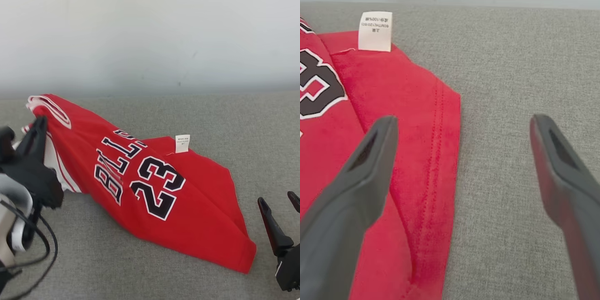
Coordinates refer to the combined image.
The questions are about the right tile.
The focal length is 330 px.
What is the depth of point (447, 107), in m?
0.22
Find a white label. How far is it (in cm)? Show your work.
Pixel: (376, 31)
Edge pixels: (374, 50), (375, 12)
Size in pixels = sqrt((375 - 374)^2 + (50 - 12)^2) = 38 px
True size ≈ 2.9 cm
Depth = focal length * true size / size in pixels = 330 * 2.9 / 38 = 25.2 cm
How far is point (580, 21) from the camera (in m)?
0.33
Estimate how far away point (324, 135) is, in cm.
20.4
